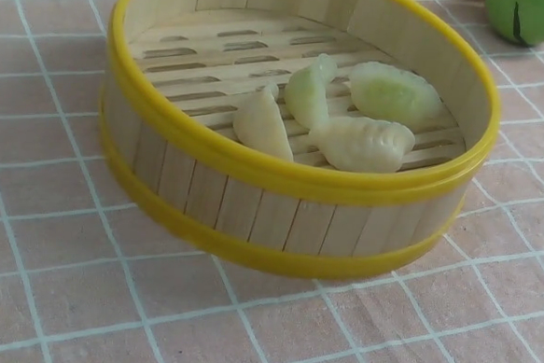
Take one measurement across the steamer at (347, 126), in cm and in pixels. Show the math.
True span ≈ 20.1 cm
Opposite edges: (103, 78), (489, 155)
Span in the image = √((489 − 103)² + (155 − 78)²) = 394 px
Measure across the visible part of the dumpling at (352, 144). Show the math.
True span ≈ 5.3 cm
Opposite edges: (313, 142), (411, 147)
Span in the image = √((411 − 313)² + (147 − 142)²) = 98 px
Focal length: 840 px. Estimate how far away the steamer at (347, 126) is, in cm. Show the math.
Depth = focal length × true span / span in the image = 840 × 20.1 / 394 = 42.9 cm
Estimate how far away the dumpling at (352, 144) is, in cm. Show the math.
Depth = focal length × true span / span in the image = 840 × 5.3 / 98 = 45.4 cm
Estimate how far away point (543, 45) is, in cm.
72.1
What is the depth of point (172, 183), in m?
0.417
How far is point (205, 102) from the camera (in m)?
0.483
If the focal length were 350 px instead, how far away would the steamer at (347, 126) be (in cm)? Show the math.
Depth = focal length × true span / span in the image = 350 × 20.1 / 394 = 17.9 cm
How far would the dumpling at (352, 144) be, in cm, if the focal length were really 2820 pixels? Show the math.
Depth = focal length × true span / span in the image = 2820 × 5.3 / 98 = 152.5 cm
